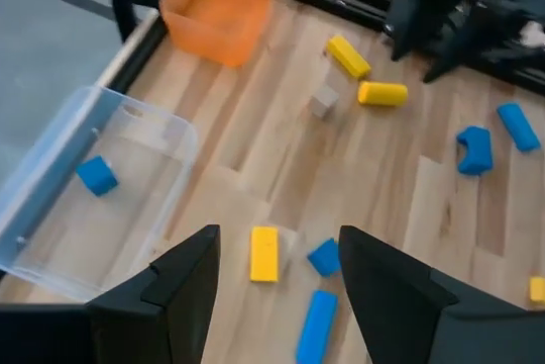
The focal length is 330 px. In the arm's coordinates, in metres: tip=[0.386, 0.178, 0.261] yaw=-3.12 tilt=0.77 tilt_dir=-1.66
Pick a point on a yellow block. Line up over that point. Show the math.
Yellow block: pixel (263, 252)
Going straight down, the gripper lands at: (239, 302)
Error right in the picture: about 0.025 m
Error up in the picture: about 0.052 m
Picture right, in the arm's axes = (cos(yaw), sin(yaw)) = (cos(-3.12), sin(-3.12)) = (-1.000, -0.022)
Picture up, in the arm's axes = (-sin(yaw), cos(yaw)) = (0.022, -1.000)
Move = error right * picture right + error up * picture up = 0.025 * (-1.000, -0.022) + 0.052 * (0.022, -1.000) = (-0.024, -0.053) m
Target = tip + move = (0.386, 0.178) + (-0.024, -0.053) = (0.362, 0.125) m
Distance to move = sqrt((-0.024)^2 + (-0.053)^2) = 0.058 m
Lined up before the move (within 0.02 m)? 0.058 >= 0.02, so no
